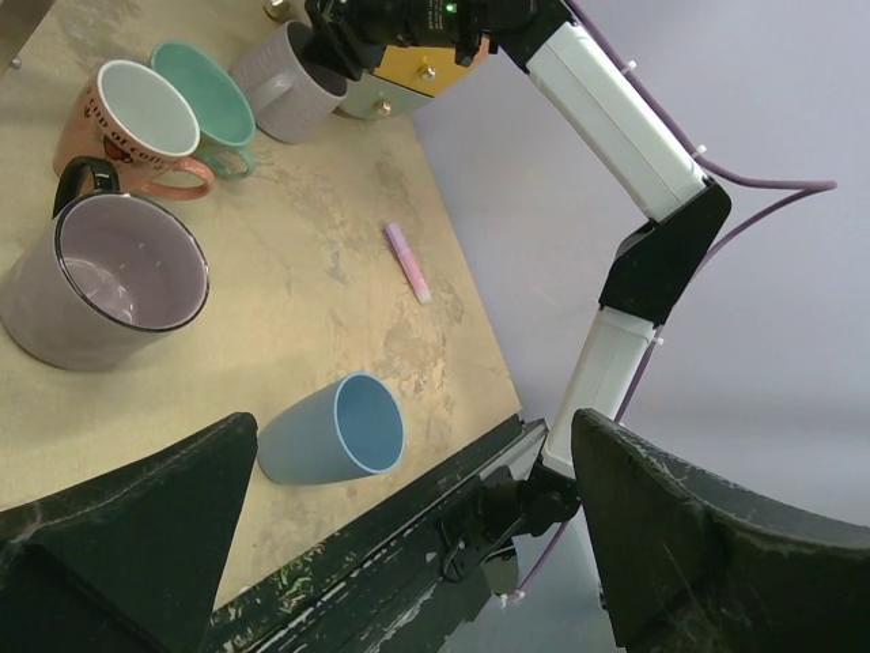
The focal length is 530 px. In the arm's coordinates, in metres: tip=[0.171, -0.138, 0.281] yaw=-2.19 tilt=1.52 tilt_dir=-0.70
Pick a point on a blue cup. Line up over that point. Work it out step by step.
Blue cup: at (306, 455)
Going straight down, the gripper lands at: (6, 566)
Error right in the picture: about 0.134 m
Error up in the picture: about 0.093 m
Picture right, in the arm's axes = (cos(yaw), sin(yaw)) = (cos(-2.19), sin(-2.19)) = (-0.580, -0.814)
Picture up, in the arm's axes = (-sin(yaw), cos(yaw)) = (0.814, -0.580)
Move = error right * picture right + error up * picture up = 0.134 * (-0.580, -0.814) + 0.093 * (0.814, -0.580) = (-0.002, -0.163) m
Goal = tip + move = (0.171, -0.138) + (-0.002, -0.163) = (0.169, -0.301) m
Distance to move = sqrt((-0.002)^2 + (-0.163)^2) = 0.163 m
Lined up already (within 0.02 m)? 0.163 >= 0.02, so no
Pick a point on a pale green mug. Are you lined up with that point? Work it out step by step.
Pale green mug: at (224, 116)
Going straight down, the gripper lands at: (6, 566)
Error right in the picture: about -0.005 m (as if seen from straight overhead; perspective puts the point's pixel right of the landing spot)
Error up in the picture: about 0.377 m
Picture right, in the arm's axes = (cos(yaw), sin(yaw)) = (cos(-2.19), sin(-2.19)) = (-0.580, -0.814)
Picture up, in the arm's axes = (-sin(yaw), cos(yaw)) = (0.814, -0.580)
Move = error right * picture right + error up * picture up = -0.005 * (-0.580, -0.814) + 0.377 * (0.814, -0.580) = (0.310, -0.215) m
Goal = tip + move = (0.171, -0.138) + (0.310, -0.215) = (0.481, -0.353) m
Distance to move = sqrt(0.310^2 + (-0.215)^2) = 0.377 m
Lined up (within 0.02 m)? 0.377 >= 0.02, so no
